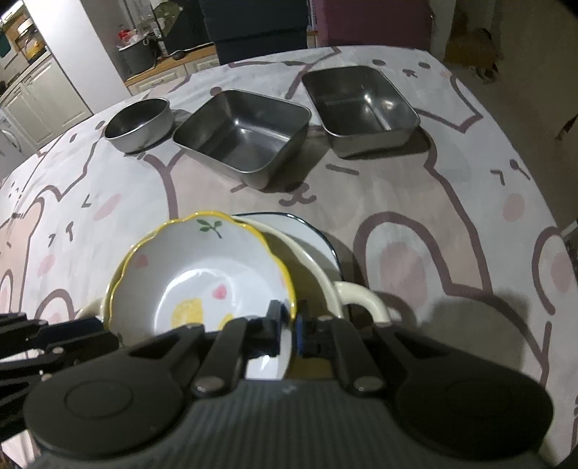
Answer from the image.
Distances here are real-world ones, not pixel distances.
Q1. The point at x=105, y=62 and the point at x=104, y=348: distance?
A1. 2.214 m

Q2. Is the point at x=310, y=80 less than 0.1 m from the camera? Reply YES or NO.
A2. NO

Q3. How far from the camera would you say the point at x=105, y=62 is?
A3. 1.279 m

Q4. What distance is the point at x=399, y=286 from the camera at?
A4. 0.213 m

Q5. Work out how far the point at x=267, y=126 is from the camera's viewpoint.
A5. 0.300 m

Q6. How far off is the point at x=247, y=445 from whoever took this picture?
A6. 0.038 m

Q7. I'm trying to tell which is farther from the camera, the point at x=141, y=434 or the point at x=104, y=348.
A7. The point at x=104, y=348

